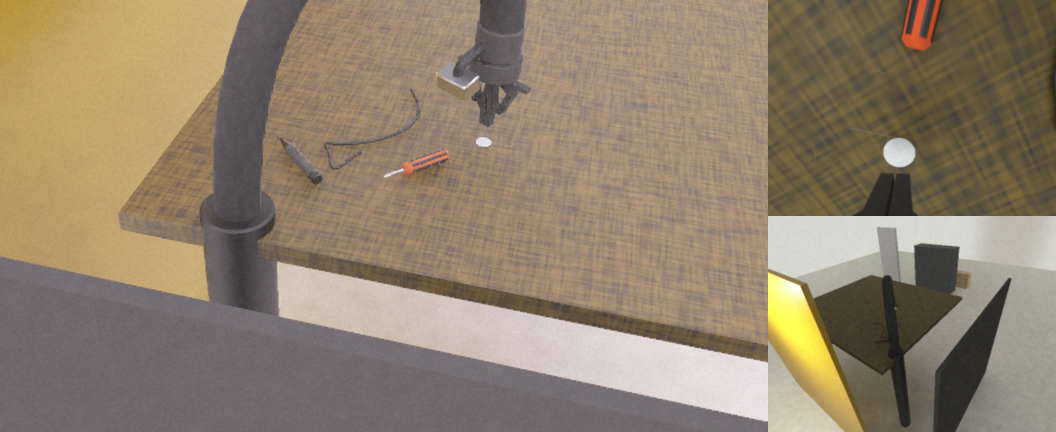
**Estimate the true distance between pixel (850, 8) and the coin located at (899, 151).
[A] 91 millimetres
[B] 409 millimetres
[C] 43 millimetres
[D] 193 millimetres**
A

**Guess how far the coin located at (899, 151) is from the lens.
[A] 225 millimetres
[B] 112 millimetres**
B

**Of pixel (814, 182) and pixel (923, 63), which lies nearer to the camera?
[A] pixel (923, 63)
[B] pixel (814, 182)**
A

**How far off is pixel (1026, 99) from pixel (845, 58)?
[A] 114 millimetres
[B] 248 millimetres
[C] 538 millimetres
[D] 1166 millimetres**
A

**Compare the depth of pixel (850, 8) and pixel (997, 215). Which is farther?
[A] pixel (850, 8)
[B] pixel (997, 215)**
B

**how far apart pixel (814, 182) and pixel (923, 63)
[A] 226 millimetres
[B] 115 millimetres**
B

